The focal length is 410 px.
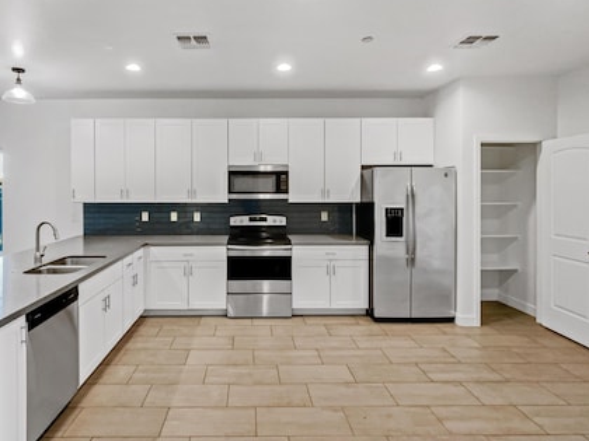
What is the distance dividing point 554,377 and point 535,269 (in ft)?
6.30

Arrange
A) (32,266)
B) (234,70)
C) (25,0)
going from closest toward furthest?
1. (25,0)
2. (32,266)
3. (234,70)

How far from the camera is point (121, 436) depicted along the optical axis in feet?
8.04

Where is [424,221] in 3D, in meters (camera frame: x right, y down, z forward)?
(1.39, 0.00, 4.71)

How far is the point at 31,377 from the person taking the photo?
83.9 inches

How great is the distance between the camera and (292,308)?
15.8 feet

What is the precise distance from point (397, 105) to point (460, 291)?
2386 mm

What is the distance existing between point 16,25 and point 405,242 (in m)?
4.17

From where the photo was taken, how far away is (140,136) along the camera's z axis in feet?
15.6

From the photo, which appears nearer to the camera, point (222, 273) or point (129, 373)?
point (129, 373)

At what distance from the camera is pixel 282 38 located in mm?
3188

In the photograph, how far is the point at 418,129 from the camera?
5124mm

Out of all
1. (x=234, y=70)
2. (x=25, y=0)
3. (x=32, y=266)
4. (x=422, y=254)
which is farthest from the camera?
(x=422, y=254)

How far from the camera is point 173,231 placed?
16.9 ft

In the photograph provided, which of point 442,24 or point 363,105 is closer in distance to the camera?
point 442,24

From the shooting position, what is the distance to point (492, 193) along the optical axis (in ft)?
18.6

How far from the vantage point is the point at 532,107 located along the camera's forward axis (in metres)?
4.63

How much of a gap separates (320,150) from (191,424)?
11.0 feet

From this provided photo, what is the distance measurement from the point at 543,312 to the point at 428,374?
2.07 meters

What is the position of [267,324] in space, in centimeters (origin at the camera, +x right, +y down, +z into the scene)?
(-32, 112, 457)

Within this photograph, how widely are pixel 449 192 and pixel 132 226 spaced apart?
3.79 m

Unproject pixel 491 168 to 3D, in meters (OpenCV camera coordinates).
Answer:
(2.53, -0.70, 5.66)

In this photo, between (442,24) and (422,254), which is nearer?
(442,24)
